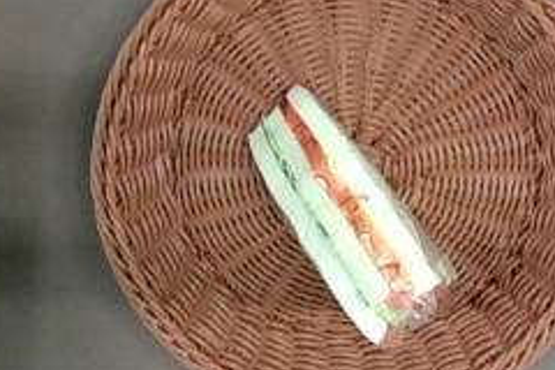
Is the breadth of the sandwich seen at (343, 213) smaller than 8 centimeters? yes
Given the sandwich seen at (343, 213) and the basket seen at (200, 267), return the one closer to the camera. the sandwich
